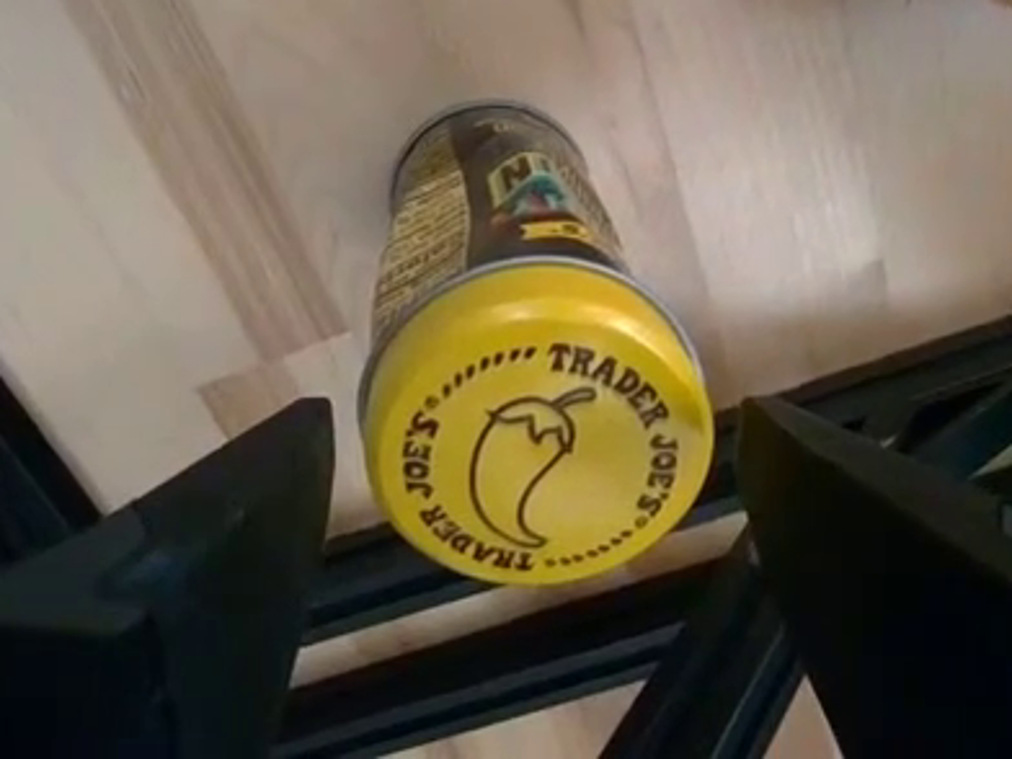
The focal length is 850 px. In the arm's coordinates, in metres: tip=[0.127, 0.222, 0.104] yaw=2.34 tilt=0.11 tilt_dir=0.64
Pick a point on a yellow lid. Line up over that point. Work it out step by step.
Yellow lid: at (535, 414)
Spot straight below the gripper: (547, 435)
Error right in the image ≈ -0.001 m
Error up in the image ≈ 0.004 m
Image right, in the arm's axes = (cos(yaw), sin(yaw)) = (cos(2.34), sin(2.34)) = (-0.696, 0.718)
Image up, in the arm's axes = (-sin(yaw), cos(yaw)) = (-0.718, -0.696)
Move = error right × image right + error up × image up = -0.001 × (-0.696, 0.718) + 0.004 × (-0.718, -0.696) = (-0.002, -0.004) m
Target = tip + move = (0.127, 0.222) + (-0.002, -0.004) = (0.125, 0.218) m
Distance to move = √((-0.002)² + (-0.004)²) = 0.004 m
Lined up before the move (within 0.02 m)? 0.004 < 0.02, so yes
